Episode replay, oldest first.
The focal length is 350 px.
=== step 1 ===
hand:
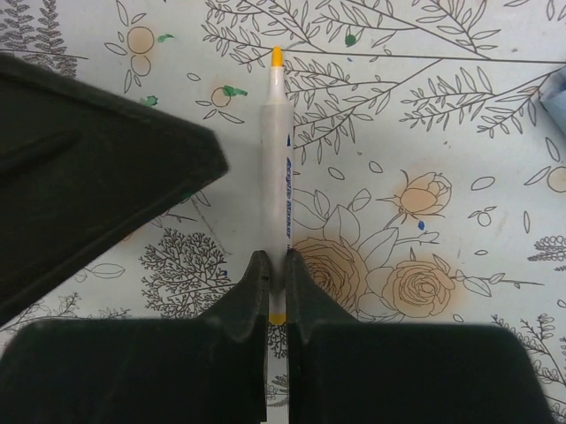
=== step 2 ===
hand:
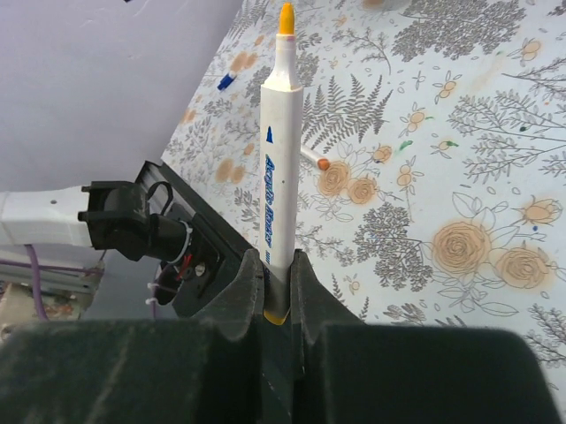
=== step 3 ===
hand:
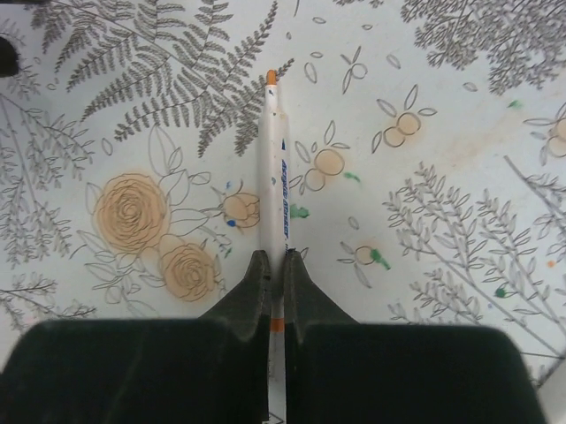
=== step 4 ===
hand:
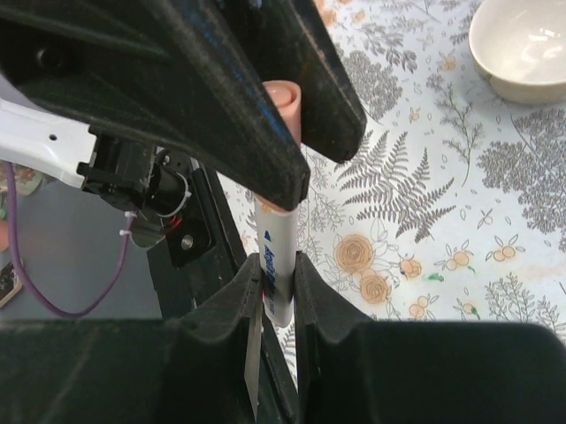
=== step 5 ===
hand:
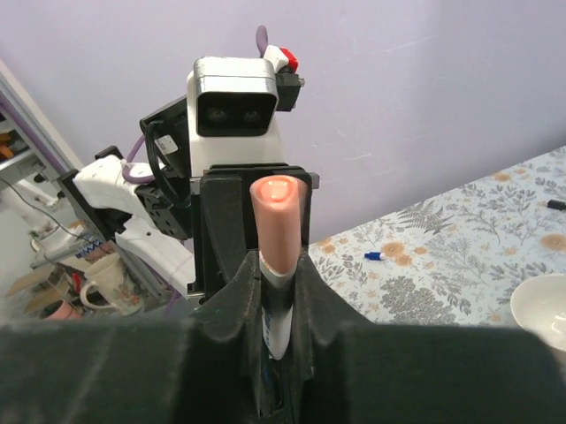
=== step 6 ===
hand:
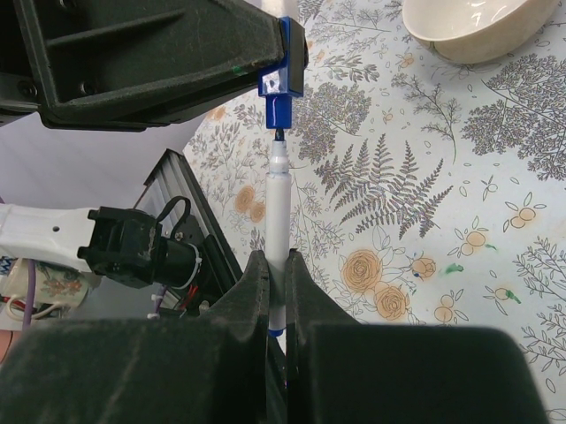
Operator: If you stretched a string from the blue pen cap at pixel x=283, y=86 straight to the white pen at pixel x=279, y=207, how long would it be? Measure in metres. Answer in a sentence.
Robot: The distance separating the blue pen cap at pixel x=283, y=86 and the white pen at pixel x=279, y=207 is roughly 0.040 m.
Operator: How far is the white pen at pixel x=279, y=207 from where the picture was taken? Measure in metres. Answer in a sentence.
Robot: Measured from the camera, the white pen at pixel x=279, y=207 is 0.123 m away.
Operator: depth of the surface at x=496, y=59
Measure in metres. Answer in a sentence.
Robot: The camera sees the surface at x=496, y=59 at a depth of 0.295 m.
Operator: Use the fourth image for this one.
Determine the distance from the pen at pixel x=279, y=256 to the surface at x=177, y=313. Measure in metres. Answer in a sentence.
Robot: Measured in 3D, the distance from the pen at pixel x=279, y=256 to the surface at x=177, y=313 is 0.374 m.
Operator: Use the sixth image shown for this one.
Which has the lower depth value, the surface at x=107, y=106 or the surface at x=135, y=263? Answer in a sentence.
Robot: The nearer to the camera, of the surface at x=107, y=106 and the surface at x=135, y=263, is the surface at x=107, y=106.
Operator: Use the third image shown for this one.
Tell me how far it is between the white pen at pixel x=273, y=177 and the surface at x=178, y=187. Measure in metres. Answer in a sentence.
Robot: The straight-line distance between the white pen at pixel x=273, y=177 and the surface at x=178, y=187 is 0.047 m.
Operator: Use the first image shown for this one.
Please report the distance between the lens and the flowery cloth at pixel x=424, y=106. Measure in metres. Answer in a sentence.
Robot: The photo places the flowery cloth at pixel x=424, y=106 at a depth of 0.127 m.
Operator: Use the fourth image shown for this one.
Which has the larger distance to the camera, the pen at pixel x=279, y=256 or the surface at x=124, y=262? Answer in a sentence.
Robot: Of the pen at pixel x=279, y=256 and the surface at x=124, y=262, the camera is farther from the surface at x=124, y=262.
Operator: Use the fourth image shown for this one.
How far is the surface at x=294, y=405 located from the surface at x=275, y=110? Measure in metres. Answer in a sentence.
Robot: The segment joining the surface at x=294, y=405 and the surface at x=275, y=110 has a length of 0.344 m.
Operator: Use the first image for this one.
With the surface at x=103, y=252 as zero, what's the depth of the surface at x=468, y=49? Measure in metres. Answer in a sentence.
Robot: From the camera, the surface at x=468, y=49 is more distant than the surface at x=103, y=252 by 0.042 m.
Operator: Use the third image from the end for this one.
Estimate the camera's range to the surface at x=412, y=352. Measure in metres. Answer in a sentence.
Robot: The distance between the lens and the surface at x=412, y=352 is 0.033 m.
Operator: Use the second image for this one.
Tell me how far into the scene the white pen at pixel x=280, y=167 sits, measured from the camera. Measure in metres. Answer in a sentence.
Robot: The range from the camera to the white pen at pixel x=280, y=167 is 0.105 m.
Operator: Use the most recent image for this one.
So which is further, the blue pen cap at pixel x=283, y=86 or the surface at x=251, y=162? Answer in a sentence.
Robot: Of the two, the blue pen cap at pixel x=283, y=86 and the surface at x=251, y=162, the farther is the surface at x=251, y=162.
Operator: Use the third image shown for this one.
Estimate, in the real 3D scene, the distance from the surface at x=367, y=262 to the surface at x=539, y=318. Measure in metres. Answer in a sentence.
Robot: The estimated distance from the surface at x=539, y=318 to the surface at x=367, y=262 is 0.070 m.
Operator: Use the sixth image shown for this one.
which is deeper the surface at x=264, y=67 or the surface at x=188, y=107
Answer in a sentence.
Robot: Between the surface at x=264, y=67 and the surface at x=188, y=107, the more distant from the lens is the surface at x=188, y=107.
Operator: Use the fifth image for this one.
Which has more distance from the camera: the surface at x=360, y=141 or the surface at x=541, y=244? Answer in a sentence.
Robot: When the surface at x=541, y=244 and the surface at x=360, y=141 are compared by camera distance, the farther is the surface at x=360, y=141.
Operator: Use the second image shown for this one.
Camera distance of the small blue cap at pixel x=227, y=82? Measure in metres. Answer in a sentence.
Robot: The camera's distance to the small blue cap at pixel x=227, y=82 comes out to 0.605 m.
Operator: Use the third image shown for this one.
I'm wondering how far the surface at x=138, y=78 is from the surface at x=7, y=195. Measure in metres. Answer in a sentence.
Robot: Measured in 3D, the distance from the surface at x=7, y=195 to the surface at x=138, y=78 is 0.095 m.
